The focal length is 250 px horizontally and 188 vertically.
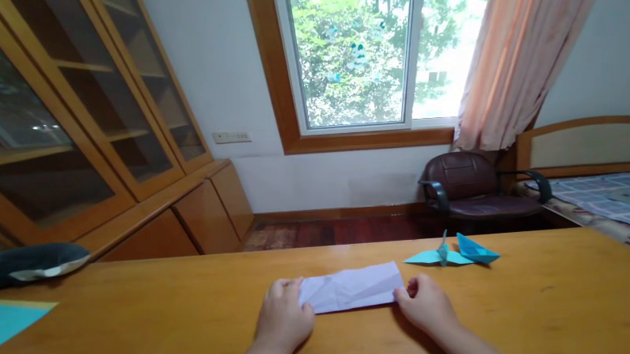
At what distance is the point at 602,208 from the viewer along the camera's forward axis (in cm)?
110.4

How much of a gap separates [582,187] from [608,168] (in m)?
0.575

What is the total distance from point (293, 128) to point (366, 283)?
146.9 centimetres

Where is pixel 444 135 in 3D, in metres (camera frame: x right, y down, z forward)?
(0.875, -0.364, 1.678)

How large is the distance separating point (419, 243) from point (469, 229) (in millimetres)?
1145

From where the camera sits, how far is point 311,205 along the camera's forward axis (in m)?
1.988

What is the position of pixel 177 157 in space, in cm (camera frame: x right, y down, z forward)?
(-74.5, -13.0, 146.5)

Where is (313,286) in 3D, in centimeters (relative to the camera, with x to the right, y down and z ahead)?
(-0.4, 28.5, 44.8)

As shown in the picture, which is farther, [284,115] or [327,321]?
[284,115]

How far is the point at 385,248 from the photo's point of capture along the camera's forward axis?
1.862ft

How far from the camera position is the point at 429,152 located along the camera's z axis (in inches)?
69.95

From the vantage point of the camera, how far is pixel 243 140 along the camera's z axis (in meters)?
1.775

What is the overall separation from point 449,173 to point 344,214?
85.4 cm

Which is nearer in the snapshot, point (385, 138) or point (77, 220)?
point (77, 220)

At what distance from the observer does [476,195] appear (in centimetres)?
171.4

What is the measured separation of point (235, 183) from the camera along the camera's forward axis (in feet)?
5.880

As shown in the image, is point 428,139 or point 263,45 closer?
point 263,45

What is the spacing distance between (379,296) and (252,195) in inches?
67.02

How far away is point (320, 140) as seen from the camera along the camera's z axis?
69.38 inches

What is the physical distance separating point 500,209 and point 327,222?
1.159 meters

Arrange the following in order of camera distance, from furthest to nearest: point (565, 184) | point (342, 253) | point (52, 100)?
point (565, 184), point (52, 100), point (342, 253)

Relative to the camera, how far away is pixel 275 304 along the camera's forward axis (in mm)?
358

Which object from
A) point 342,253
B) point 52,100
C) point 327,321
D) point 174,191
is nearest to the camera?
point 327,321
